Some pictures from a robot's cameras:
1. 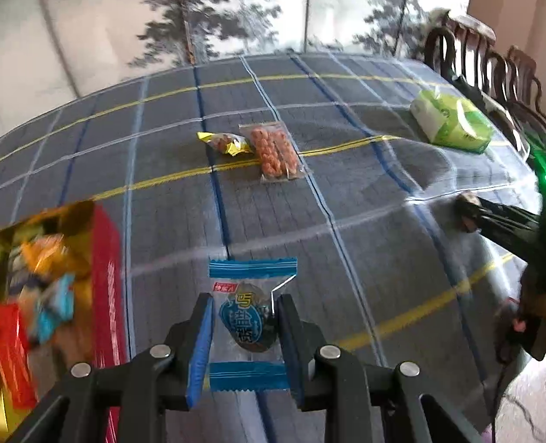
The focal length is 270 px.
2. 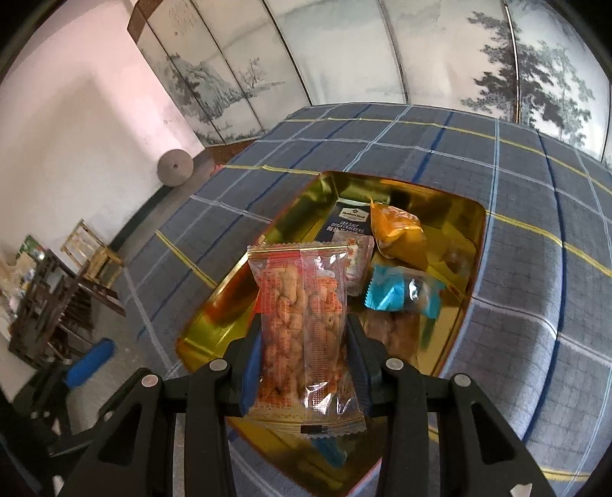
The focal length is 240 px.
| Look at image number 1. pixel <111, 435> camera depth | 11cm |
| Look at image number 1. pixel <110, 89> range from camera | 44cm |
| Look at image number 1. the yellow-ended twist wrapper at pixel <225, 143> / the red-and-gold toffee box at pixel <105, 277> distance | 20cm |
